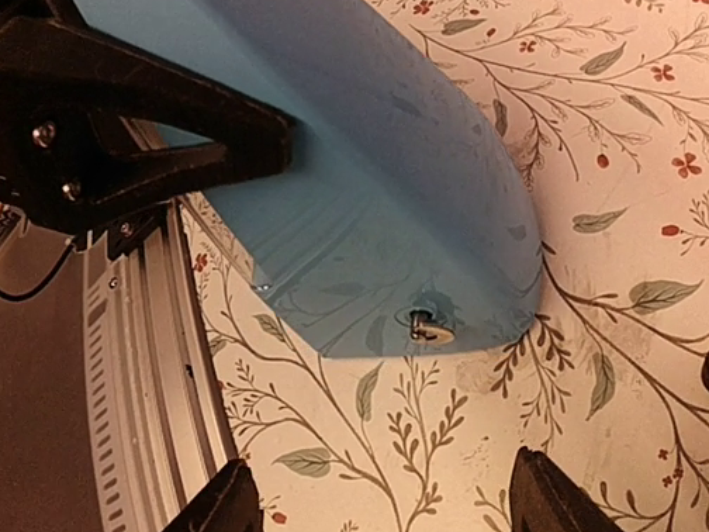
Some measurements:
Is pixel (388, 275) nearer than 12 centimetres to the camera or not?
no
